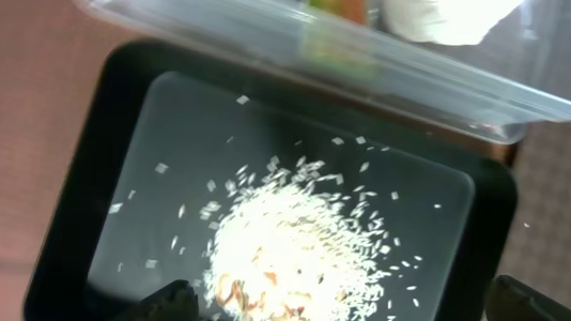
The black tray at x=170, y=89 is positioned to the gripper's left.
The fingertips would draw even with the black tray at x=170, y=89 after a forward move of 16.4 centimetres.
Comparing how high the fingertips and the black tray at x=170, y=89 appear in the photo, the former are lower.
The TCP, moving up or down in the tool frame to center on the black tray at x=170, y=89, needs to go 2.1 centimetres up.
